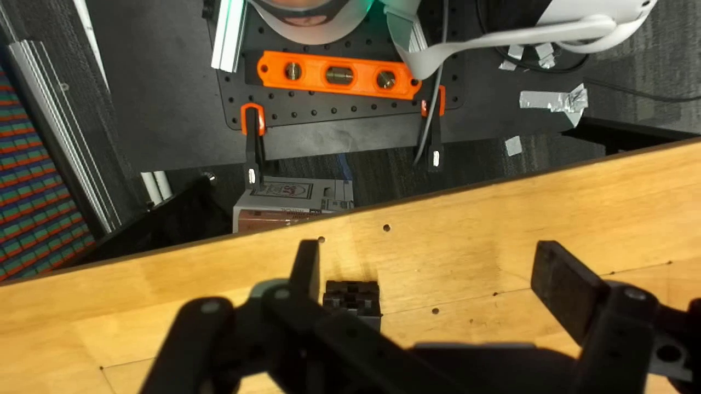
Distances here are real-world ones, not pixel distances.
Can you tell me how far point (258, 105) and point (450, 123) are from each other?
24.8 cm

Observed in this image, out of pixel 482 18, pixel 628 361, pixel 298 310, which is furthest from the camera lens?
pixel 482 18

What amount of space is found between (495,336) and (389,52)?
38.5 cm

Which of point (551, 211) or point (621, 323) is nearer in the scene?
point (621, 323)

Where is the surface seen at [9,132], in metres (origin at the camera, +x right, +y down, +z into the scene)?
(-0.933, -0.183, 1.095)

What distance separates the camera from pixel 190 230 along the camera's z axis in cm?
117.8

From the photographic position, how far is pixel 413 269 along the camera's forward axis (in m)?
0.498

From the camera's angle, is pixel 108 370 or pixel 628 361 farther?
pixel 108 370

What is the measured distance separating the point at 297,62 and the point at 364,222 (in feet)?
0.679

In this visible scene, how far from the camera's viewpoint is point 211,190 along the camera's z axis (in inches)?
51.73

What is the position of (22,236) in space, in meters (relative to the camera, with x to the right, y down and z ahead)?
(-0.830, 0.093, 1.013)

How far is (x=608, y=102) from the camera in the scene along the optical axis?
126.8 centimetres

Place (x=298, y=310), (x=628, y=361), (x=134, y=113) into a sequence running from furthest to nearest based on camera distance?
1. (x=134, y=113)
2. (x=298, y=310)
3. (x=628, y=361)

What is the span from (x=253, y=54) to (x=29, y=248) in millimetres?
926

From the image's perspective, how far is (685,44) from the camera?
1206mm

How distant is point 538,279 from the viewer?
156mm

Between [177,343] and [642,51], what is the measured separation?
1.529m

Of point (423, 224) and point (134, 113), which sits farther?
point (134, 113)

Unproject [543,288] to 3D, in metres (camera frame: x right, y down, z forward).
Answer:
(0.072, 0.034, 0.152)

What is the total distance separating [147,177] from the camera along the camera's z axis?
1.272 metres

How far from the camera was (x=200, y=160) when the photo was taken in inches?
21.46

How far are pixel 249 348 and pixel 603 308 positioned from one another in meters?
0.094

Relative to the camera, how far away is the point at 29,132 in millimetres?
1155
